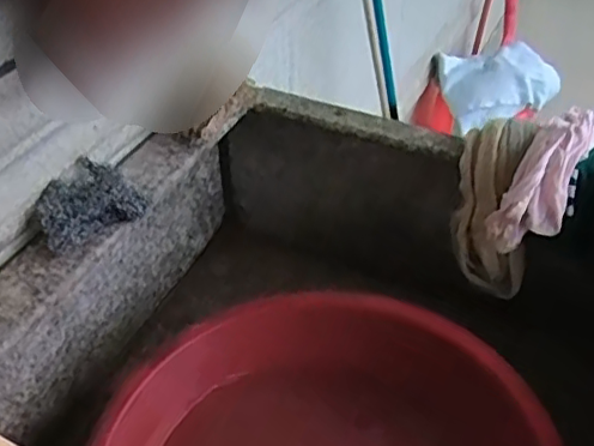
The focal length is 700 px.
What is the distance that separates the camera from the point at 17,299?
56.6cm

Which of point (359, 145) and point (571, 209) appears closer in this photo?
point (571, 209)

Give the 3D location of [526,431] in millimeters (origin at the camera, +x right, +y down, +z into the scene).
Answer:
(192, 174, 578)

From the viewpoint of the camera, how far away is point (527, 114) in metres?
1.661

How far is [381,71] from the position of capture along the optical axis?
3.471ft

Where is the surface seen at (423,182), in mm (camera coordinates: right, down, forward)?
(136, -43, 746)

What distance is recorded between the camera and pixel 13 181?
575mm

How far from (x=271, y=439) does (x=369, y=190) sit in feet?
0.968

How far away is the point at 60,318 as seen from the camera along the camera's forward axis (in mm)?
667

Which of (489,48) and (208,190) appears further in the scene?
(489,48)

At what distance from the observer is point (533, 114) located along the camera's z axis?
1667mm

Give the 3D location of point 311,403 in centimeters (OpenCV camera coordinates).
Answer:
(1.4, 16.8, 65.3)

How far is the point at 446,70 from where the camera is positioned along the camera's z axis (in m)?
1.723

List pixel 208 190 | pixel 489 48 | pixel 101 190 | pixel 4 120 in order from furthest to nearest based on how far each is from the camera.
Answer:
pixel 489 48 → pixel 208 190 → pixel 101 190 → pixel 4 120

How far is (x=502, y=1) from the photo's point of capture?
1.825 metres

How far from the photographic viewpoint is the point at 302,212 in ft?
2.788

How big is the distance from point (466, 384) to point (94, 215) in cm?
35.6

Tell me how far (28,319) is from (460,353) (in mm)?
364

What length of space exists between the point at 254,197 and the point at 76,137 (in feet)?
0.925

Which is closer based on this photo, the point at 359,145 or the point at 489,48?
the point at 359,145

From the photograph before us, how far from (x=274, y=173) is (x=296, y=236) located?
91mm

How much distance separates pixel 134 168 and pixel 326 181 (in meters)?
0.223

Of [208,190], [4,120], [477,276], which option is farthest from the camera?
[208,190]
